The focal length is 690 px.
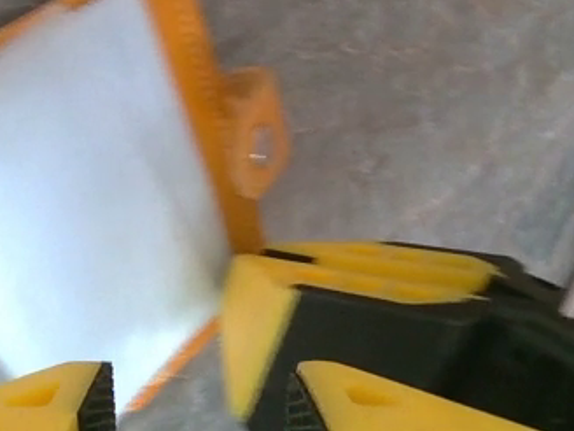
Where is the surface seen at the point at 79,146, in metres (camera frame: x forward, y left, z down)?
(0.141, 0.044, -0.014)

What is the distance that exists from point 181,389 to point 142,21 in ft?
0.360

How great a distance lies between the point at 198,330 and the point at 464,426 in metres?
0.121

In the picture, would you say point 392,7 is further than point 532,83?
No

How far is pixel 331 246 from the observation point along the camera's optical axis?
198mm

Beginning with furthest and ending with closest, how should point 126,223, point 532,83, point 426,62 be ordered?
1. point 532,83
2. point 426,62
3. point 126,223

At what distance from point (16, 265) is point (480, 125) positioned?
0.674ft

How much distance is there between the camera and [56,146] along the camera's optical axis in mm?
137

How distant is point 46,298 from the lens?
0.148 m

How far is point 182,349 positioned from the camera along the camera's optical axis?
19.5cm

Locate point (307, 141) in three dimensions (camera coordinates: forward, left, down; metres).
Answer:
(0.214, -0.006, -0.023)

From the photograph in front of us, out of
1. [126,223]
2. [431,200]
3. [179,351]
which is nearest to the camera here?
[126,223]

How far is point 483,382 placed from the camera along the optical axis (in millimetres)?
142

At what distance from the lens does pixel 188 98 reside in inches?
6.26

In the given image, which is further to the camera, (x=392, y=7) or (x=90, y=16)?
(x=392, y=7)

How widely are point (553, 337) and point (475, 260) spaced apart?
5.1 cm

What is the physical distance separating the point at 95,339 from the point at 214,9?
8.8 cm

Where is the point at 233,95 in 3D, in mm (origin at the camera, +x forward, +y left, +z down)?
(166, 13, -29)

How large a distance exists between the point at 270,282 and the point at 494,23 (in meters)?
0.171

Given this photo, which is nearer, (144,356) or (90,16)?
(90,16)

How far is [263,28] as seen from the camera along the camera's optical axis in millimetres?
189

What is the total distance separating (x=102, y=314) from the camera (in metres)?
0.160

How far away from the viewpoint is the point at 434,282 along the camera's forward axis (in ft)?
0.575
